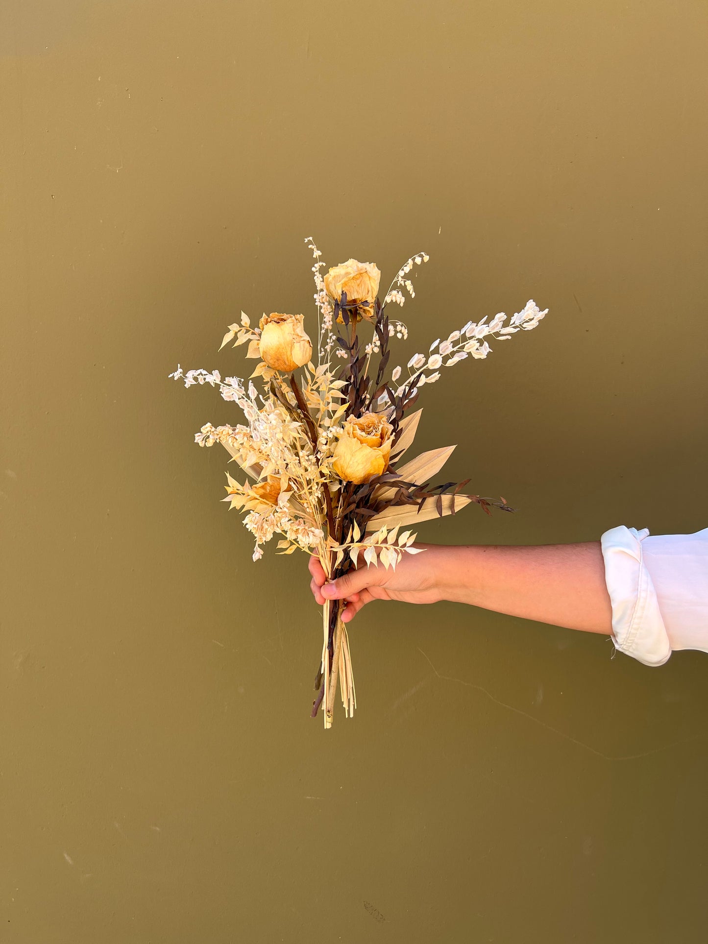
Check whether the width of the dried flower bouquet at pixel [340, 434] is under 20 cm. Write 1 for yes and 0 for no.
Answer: 0
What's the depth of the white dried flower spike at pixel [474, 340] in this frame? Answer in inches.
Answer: about 34.8 in
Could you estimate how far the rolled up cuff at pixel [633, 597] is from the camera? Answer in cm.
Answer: about 86.5 cm
